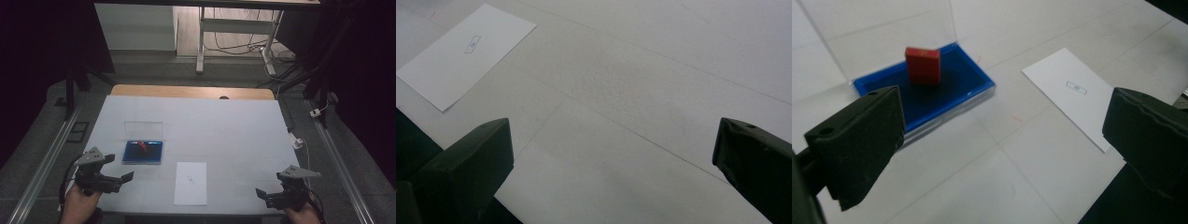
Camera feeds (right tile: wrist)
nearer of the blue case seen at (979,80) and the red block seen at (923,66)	the red block
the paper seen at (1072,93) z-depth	11.1 inches
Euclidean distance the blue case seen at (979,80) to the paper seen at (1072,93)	5.2 inches
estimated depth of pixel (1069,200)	7.9 inches
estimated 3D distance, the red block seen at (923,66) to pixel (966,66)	2.5 inches
